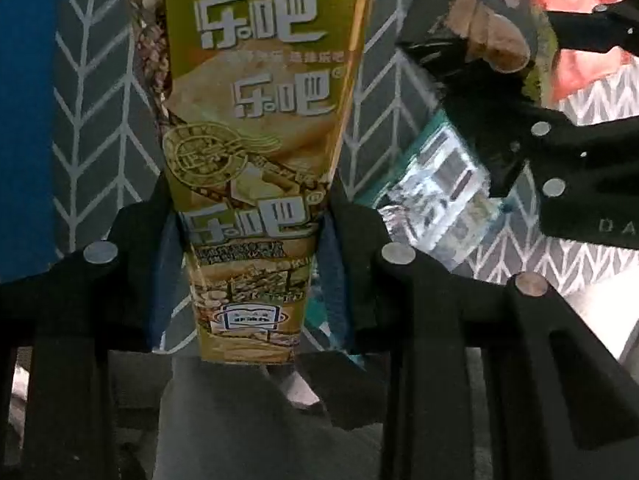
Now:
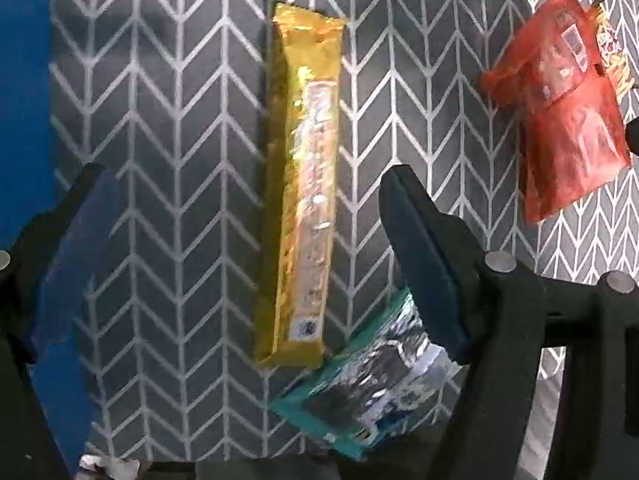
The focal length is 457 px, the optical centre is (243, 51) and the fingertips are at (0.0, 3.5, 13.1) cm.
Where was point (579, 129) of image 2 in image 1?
[576, 8]
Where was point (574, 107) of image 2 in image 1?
out of view
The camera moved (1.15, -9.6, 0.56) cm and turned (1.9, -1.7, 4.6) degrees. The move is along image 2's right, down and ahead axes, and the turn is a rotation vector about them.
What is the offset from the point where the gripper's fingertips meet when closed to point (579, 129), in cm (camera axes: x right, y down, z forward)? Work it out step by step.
In image 1: (576, 8)
Lens distortion: too large to triangulate
Depth ≈ 25.2 cm
Right of the camera ≈ 23.4 cm
Down from the camera ≈ 5.5 cm
Offset = (right, down, depth) - fingertips = (23.4, 5.5, 25.2) - (0.0, 3.5, 13.1) = (23.4, 2.0, 12.1) cm
If I closed now, would that point be between the fingertips? no
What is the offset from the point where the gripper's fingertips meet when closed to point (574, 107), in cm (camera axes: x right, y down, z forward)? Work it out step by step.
In image 1: out of view, so can't triangulate
Depth ≈ 25.3 cm
Right of the camera ≈ 22.9 cm
Down from the camera ≈ 3.8 cm
Offset = (right, down, depth) - fingertips = (22.9, 3.8, 25.3) - (0.0, 3.5, 13.1) = (22.9, 0.3, 12.2) cm
If I closed now, would that point be between the fingertips? no
